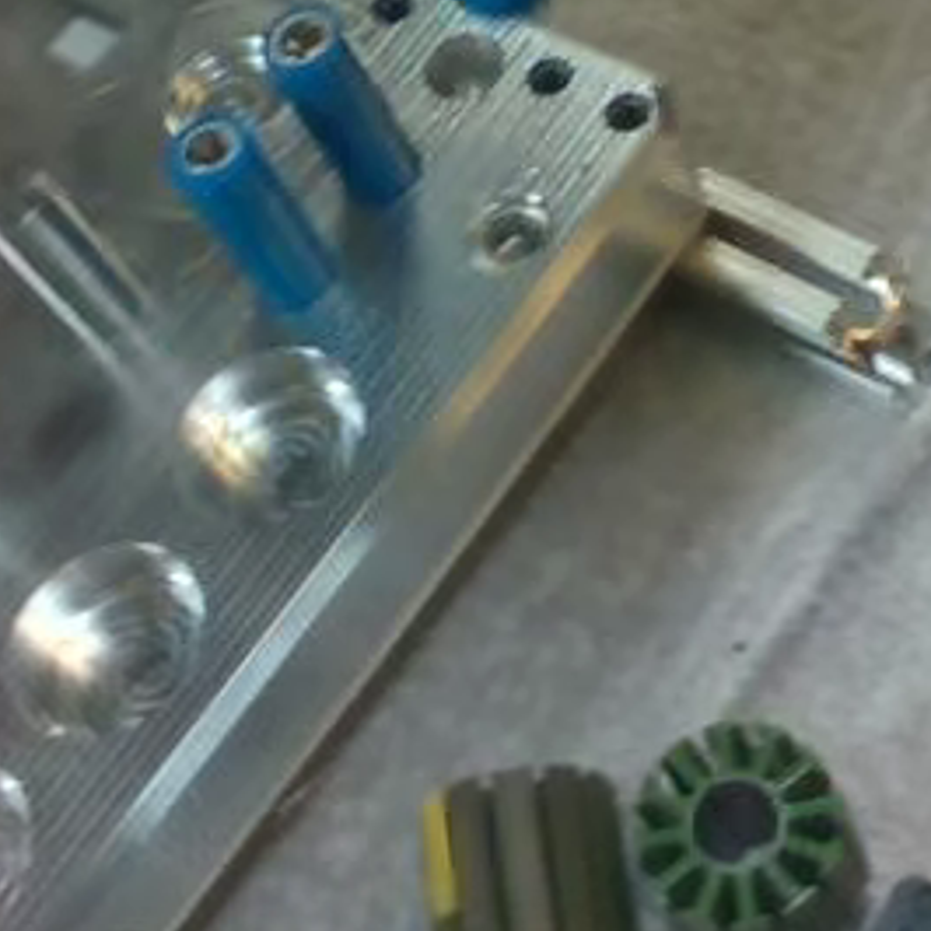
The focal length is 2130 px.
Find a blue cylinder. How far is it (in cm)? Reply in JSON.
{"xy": [323, 82], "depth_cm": 41.4}
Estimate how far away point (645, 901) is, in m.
0.414
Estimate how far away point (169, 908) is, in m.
0.409
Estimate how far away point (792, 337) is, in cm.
46.8
